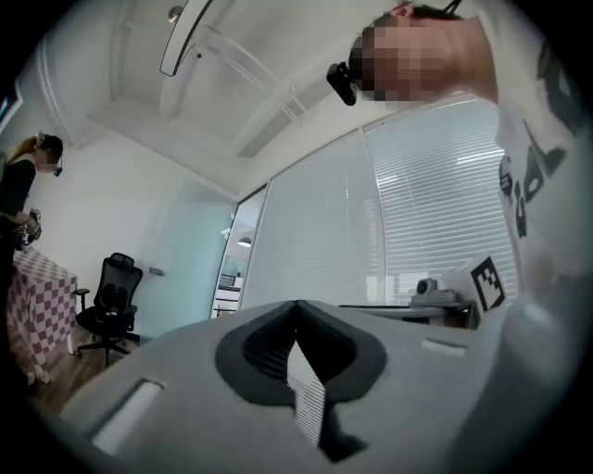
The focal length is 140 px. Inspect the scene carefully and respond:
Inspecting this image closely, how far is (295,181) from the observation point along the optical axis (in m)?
1.247

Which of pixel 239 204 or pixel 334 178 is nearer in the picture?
pixel 334 178

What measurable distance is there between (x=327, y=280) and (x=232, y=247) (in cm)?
234.5

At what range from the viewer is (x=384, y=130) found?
2.465 feet

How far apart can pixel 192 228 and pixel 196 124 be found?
2000 millimetres

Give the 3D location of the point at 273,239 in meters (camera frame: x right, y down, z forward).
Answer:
(-0.194, 0.038, 1.161)

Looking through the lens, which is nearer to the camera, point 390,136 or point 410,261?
point 410,261

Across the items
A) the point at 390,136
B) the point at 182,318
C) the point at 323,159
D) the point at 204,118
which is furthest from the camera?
the point at 204,118

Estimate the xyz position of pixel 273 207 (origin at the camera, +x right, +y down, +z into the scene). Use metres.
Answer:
(-0.225, -0.263, 1.332)

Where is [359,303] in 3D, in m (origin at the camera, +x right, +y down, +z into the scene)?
(0.288, 0.319, 0.580)

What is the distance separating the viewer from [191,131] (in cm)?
179.1

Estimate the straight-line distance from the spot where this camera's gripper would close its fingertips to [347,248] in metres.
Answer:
0.659

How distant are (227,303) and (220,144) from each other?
2.989 m

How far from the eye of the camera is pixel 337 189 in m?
0.886

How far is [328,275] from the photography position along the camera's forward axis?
737 millimetres

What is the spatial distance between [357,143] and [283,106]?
1.656 metres

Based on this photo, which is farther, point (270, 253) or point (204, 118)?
point (204, 118)

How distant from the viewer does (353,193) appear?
0.794 meters

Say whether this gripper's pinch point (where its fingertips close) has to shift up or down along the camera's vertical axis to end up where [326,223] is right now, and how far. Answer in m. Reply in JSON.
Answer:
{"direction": "up", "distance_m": 0.124}

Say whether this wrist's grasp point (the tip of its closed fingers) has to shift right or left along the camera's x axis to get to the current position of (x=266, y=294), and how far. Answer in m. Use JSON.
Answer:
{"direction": "left", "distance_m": 0.238}

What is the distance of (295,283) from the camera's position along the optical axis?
0.863 metres

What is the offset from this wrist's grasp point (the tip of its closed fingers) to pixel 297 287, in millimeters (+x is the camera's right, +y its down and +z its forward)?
(-2, 276, 729)

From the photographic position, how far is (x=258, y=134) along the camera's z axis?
2.184 meters

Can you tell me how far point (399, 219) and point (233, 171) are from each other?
9.057 feet

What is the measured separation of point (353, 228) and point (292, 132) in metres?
1.809

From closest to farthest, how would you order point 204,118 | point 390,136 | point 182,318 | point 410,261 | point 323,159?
1. point 410,261
2. point 390,136
3. point 323,159
4. point 182,318
5. point 204,118

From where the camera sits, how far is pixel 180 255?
153.7 cm
